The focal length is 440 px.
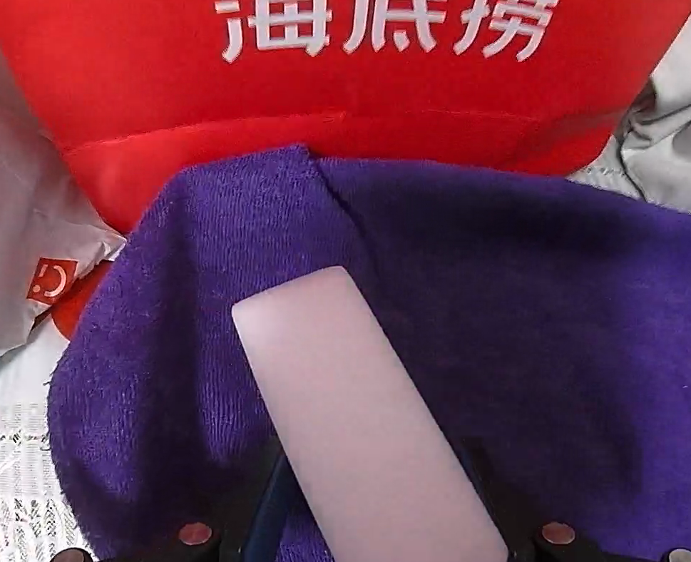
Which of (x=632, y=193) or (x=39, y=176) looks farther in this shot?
(x=632, y=193)

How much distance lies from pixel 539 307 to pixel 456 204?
0.053m

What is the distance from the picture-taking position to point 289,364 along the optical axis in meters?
0.094

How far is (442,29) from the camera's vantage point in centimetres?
11.0

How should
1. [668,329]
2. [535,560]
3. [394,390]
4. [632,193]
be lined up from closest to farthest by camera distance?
[535,560]
[394,390]
[668,329]
[632,193]

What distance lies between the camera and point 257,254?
138 millimetres

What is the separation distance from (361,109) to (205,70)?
0.051 m

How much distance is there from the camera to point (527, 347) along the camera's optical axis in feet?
0.499

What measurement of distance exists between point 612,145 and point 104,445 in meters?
0.283

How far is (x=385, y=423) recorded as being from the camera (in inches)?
3.37

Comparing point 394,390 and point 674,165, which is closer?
point 394,390

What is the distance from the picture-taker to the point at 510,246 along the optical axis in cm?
16.1

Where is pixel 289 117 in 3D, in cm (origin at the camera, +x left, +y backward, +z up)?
(1.8, -13.3, 5.3)

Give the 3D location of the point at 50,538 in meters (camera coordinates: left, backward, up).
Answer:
(0.109, -0.110, -0.086)

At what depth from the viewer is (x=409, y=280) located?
0.512 ft

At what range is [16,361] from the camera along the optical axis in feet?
0.458

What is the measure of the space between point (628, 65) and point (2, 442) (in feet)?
0.906
